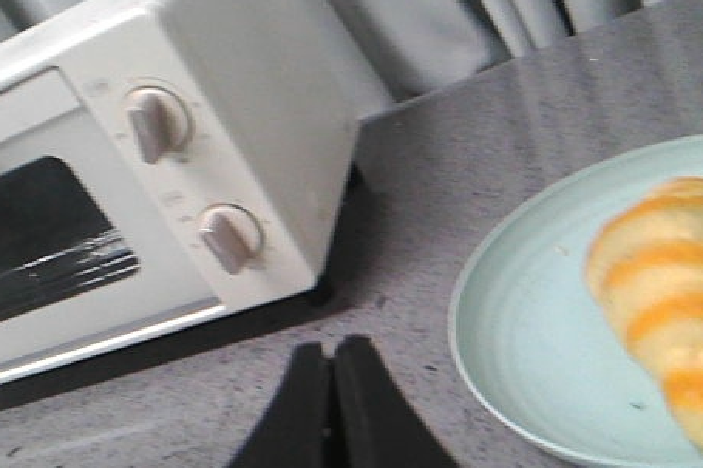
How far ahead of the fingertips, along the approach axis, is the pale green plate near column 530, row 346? Approximately 0.199 meters.
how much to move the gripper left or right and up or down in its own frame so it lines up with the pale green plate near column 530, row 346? 0.091 meters to the right, 0.117 meters down.
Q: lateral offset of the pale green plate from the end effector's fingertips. 0.091 meters to the right.
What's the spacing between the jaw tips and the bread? Approximately 0.204 meters.
